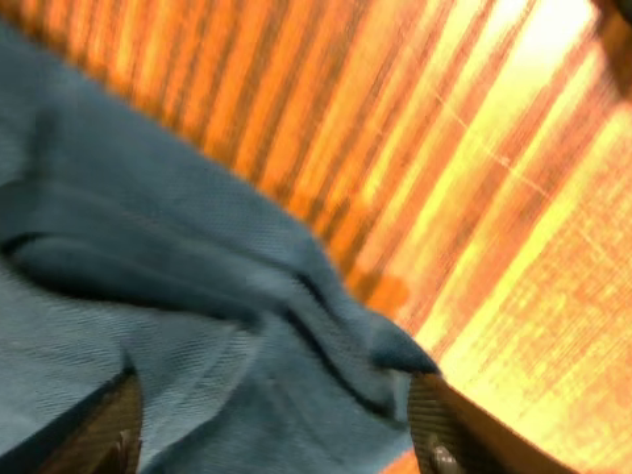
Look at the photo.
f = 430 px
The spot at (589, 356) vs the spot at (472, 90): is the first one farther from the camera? yep
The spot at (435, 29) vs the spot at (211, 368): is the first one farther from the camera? nope
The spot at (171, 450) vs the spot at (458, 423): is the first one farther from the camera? yep
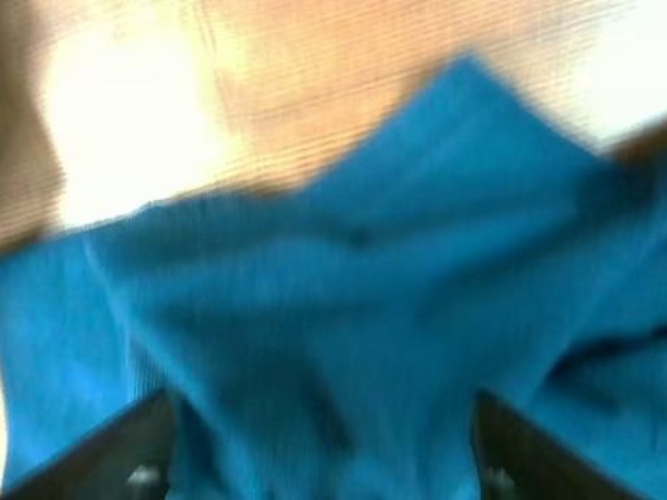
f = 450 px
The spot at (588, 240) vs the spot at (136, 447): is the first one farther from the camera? yep
